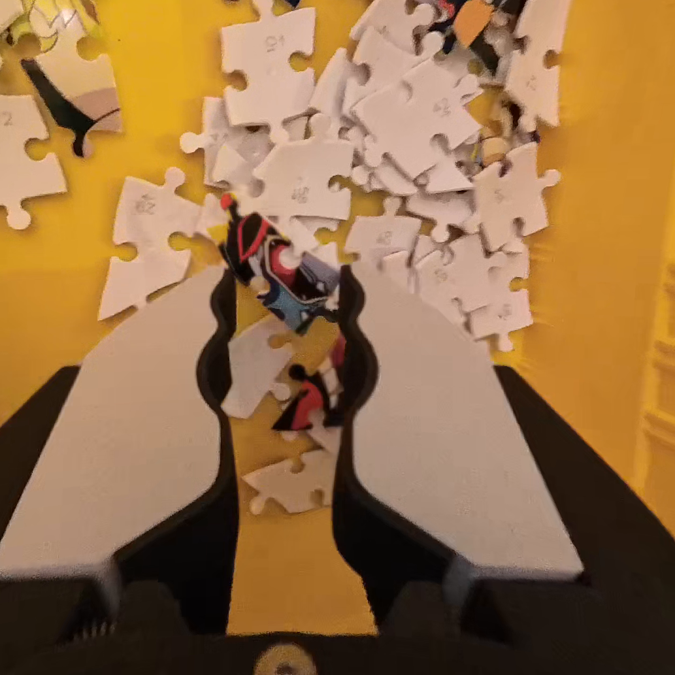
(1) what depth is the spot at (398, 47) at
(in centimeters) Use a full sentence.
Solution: From the viewpoint of this photo, the spot at (398, 47) is 14.7 centimetres away.
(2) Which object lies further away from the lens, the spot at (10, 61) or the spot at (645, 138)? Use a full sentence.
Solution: Between the spot at (645, 138) and the spot at (10, 61), the one that lies farther from the camera is the spot at (645, 138).
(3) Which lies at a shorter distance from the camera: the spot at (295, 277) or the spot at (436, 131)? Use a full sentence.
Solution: Checking the spot at (295, 277) against the spot at (436, 131), the one with less depth is the spot at (295, 277).
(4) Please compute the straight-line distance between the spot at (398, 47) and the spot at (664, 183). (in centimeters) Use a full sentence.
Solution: Measured point to point, the spot at (398, 47) and the spot at (664, 183) are 8.0 centimetres apart.
